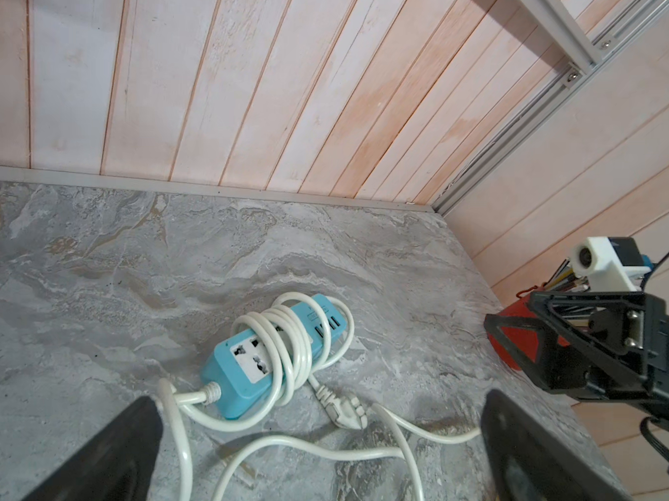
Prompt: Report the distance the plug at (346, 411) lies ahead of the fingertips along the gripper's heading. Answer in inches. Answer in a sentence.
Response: Along the tool axis, the plug at (346, 411) sits beyond the tool tip by 6.3 in.

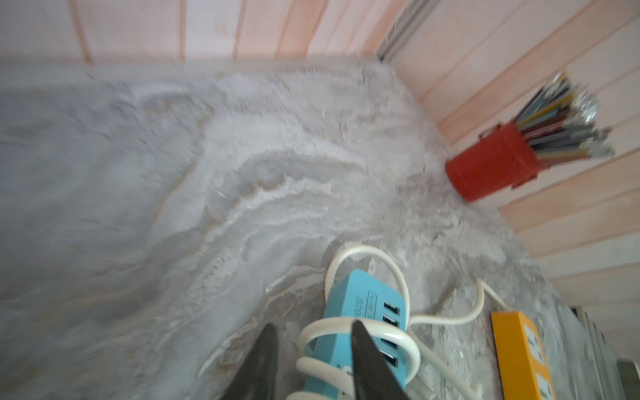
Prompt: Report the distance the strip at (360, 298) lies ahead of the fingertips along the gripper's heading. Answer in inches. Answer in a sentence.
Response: Along the tool axis, the strip at (360, 298) sits beyond the tool tip by 1.6 in.

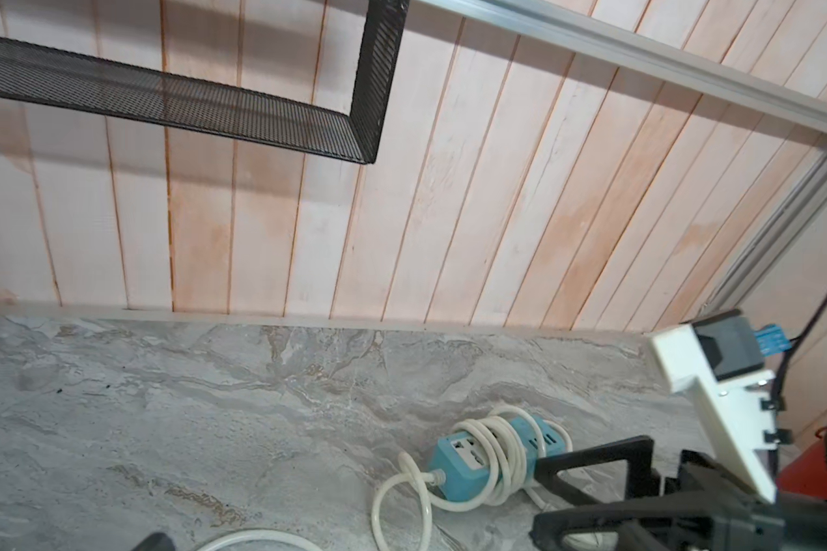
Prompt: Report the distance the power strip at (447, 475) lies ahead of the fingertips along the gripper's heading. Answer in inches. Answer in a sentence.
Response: Along the tool axis, the power strip at (447, 475) sits beyond the tool tip by 8.7 in.

